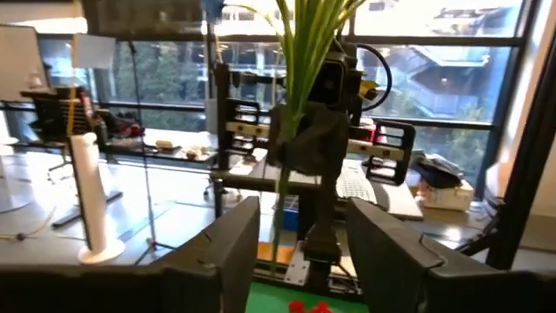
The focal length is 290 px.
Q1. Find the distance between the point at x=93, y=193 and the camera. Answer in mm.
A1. Approximately 2174 millimetres.

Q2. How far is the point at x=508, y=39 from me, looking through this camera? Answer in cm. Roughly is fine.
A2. The point at x=508, y=39 sits about 279 centimetres away.

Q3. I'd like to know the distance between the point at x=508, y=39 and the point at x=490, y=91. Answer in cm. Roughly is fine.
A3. About 50 centimetres apart.

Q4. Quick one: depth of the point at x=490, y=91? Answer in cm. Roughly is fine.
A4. The camera is 298 centimetres from the point at x=490, y=91.

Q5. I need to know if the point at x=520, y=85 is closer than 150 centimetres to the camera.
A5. No

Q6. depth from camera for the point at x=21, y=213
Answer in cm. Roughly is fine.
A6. Around 288 centimetres.

